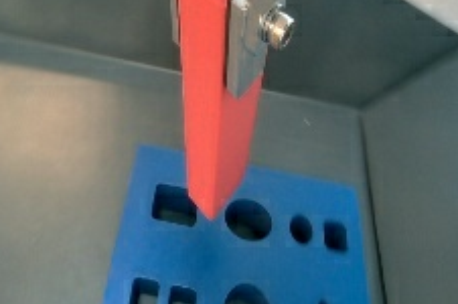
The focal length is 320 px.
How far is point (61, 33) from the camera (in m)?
0.440
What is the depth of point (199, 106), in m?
0.159
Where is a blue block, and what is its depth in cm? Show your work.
Position in the image: (169, 262)
Edges: (112, 262), (363, 262)
Apparent size = 363 - 112 = 251 px
True size ≈ 23.0 cm
Depth = focal length * true size / apparent size = 320 * 23.0 / 251 = 29.3 cm
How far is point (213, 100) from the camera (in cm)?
14.8
